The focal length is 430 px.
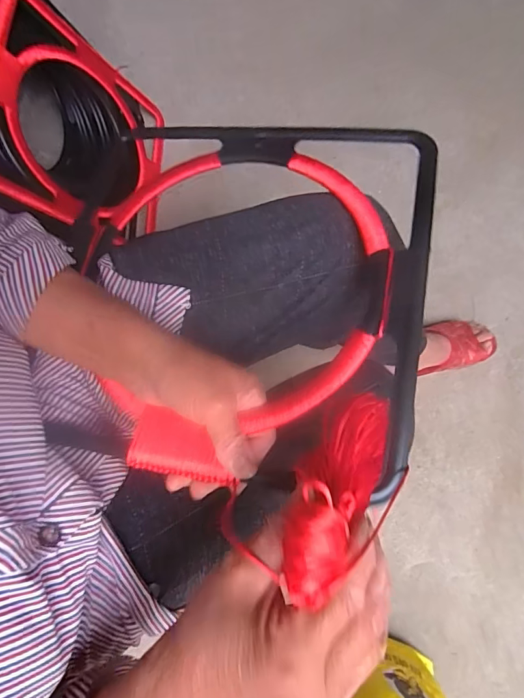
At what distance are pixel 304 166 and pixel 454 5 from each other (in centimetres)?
90.3

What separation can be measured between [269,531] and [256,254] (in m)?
0.223

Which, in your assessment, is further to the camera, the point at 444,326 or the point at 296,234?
the point at 444,326

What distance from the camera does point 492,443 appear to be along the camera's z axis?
0.782 metres

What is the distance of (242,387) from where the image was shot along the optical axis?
316 millimetres

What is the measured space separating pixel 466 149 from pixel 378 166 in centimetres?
19.4

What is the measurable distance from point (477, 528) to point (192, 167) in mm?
745

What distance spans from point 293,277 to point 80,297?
0.170m

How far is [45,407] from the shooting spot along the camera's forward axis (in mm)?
355

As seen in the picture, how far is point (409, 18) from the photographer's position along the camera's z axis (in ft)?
3.180

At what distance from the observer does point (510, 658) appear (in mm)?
715

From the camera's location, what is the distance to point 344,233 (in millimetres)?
365

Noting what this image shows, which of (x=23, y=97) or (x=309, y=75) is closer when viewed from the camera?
(x=23, y=97)

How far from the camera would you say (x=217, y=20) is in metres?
0.989

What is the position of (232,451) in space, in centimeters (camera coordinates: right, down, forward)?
(-2.1, 7.3, 30.8)

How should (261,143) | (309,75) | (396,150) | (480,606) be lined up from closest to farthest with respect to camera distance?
(261,143) → (480,606) → (396,150) → (309,75)

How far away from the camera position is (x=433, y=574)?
736mm

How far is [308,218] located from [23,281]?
0.230 meters

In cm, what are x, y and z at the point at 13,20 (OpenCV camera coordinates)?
(-38.5, -50.8, 66.5)

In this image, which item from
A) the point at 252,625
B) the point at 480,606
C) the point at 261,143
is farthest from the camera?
the point at 480,606

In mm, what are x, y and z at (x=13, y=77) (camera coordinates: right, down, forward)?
(-364, -398, 629)

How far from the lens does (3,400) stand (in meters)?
0.338

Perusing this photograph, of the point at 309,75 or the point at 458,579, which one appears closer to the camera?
the point at 458,579
